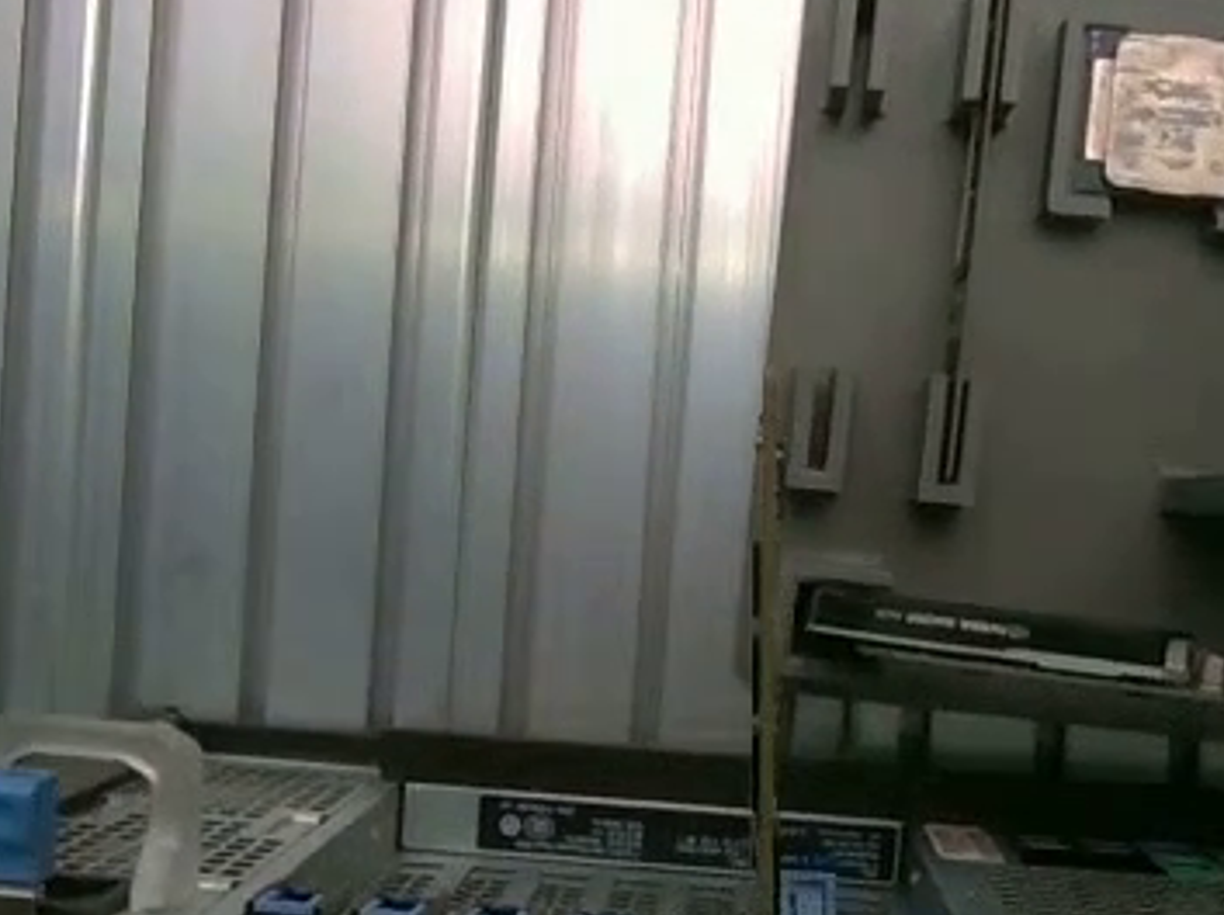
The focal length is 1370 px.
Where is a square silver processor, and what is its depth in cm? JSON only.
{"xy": [1177, 102], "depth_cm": 37.7}
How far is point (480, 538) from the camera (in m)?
0.41
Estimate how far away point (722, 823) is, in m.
0.39
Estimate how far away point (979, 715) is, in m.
0.40
